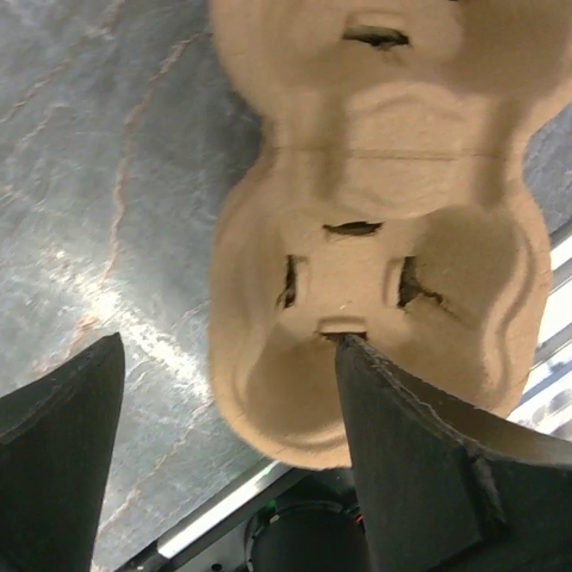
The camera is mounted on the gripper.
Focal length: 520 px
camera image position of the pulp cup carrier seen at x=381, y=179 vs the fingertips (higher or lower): Higher.
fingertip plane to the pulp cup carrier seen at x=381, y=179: 32 mm.
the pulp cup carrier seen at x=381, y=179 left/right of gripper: Right.
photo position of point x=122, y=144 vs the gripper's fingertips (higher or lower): Higher.
